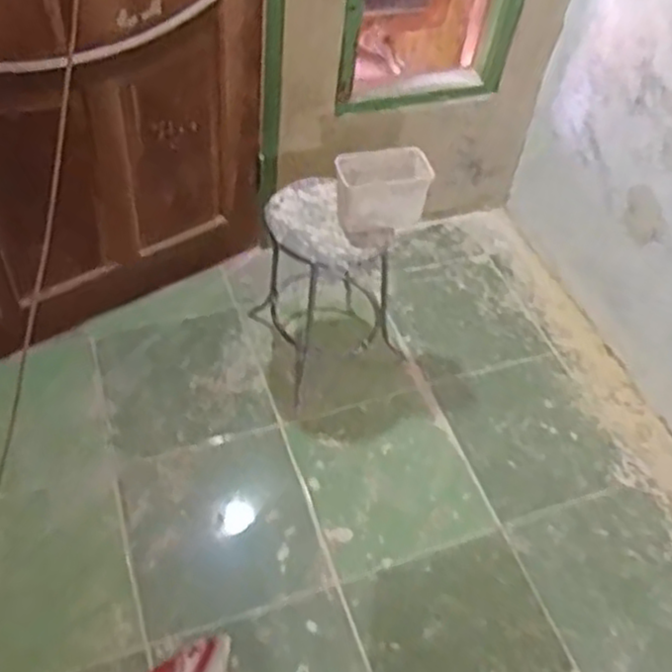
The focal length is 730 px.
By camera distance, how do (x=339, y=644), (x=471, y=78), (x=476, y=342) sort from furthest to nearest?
(x=476, y=342) > (x=471, y=78) > (x=339, y=644)

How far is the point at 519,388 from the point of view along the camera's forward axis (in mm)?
1984

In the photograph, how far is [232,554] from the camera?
1.692m

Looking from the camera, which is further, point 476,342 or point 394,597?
point 476,342

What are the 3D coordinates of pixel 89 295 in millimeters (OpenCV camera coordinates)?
(-665, -111, 1957)

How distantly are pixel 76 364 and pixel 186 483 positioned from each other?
46.3 cm

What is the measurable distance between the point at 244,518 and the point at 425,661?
0.511 metres

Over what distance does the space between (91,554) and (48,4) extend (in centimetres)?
112.5

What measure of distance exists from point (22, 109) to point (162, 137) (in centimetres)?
33.2

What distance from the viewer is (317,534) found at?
5.526ft

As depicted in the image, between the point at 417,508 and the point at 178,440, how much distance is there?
60.1 cm

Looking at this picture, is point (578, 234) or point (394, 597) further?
point (578, 234)

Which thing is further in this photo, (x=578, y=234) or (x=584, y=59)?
(x=578, y=234)

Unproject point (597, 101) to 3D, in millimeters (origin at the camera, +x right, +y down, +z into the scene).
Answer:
(674, -606, 1856)

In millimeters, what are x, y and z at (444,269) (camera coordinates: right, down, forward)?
(340, -209, 2274)

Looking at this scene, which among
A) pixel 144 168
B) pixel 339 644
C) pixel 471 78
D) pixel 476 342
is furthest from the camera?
pixel 476 342

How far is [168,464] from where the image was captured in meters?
1.768

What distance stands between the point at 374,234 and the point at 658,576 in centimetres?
100.6

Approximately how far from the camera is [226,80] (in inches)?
65.23

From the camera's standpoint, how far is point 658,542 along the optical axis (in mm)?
1771

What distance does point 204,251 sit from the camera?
6.707 feet

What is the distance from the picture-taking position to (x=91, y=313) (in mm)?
2008

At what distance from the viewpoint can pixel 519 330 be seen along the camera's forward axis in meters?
2.160
